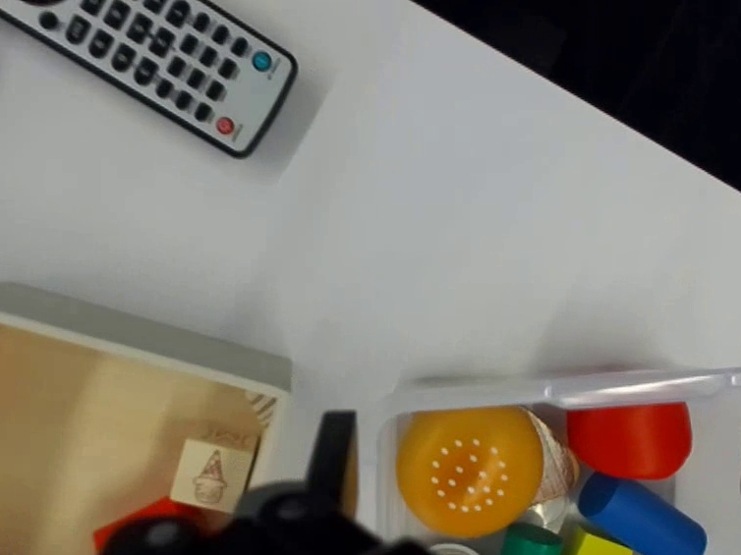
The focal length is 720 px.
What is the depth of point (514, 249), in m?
0.353
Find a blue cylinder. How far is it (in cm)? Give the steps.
Position in the image: (628, 512)
Endpoints: (627, 544), (658, 497)
Apparent size = sqrt((658 - 627)**2 + (544 - 497)**2) = 56 px
Real size ~ 2.8 cm
Distance = focal length * real size / apparent size = 720 * 2.8 / 56 = 36.0 cm
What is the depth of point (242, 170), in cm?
32.8
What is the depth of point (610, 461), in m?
0.333
